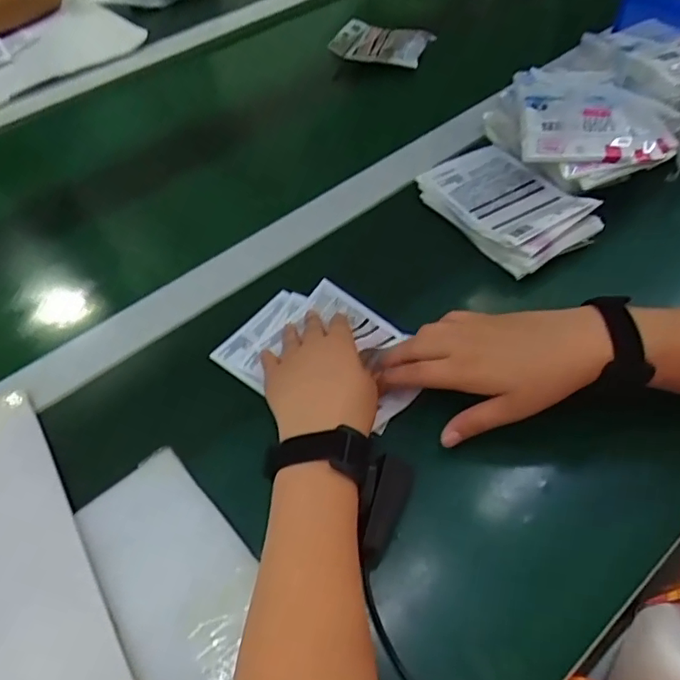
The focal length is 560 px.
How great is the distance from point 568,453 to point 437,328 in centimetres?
13.6

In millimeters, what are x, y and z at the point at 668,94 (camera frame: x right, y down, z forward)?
(329, -246, 563)

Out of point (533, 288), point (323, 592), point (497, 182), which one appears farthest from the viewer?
point (497, 182)

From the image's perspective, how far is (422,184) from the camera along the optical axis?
0.610 meters

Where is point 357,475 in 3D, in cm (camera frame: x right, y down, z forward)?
(1.1, 8.6, 35.7)

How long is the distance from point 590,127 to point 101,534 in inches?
22.35

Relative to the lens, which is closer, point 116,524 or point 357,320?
point 116,524

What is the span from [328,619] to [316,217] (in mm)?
452

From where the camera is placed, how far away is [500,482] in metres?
0.428

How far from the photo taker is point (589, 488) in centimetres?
41.9

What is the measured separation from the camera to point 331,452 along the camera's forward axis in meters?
0.360

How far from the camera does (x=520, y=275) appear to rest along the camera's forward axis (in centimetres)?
52.9

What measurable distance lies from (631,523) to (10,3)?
3.517ft

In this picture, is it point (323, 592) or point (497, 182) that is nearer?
point (323, 592)

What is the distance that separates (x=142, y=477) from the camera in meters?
0.425

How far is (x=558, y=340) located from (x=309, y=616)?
244 mm

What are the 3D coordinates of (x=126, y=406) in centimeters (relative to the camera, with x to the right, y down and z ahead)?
(-18.4, 5.7, 48.3)

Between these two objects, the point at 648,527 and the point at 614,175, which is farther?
the point at 614,175

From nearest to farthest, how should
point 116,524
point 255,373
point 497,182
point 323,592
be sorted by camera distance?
point 323,592, point 116,524, point 255,373, point 497,182

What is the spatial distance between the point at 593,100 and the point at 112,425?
57.8cm

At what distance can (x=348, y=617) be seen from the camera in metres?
0.325

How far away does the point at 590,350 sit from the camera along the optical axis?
0.386m

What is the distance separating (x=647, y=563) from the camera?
394 millimetres
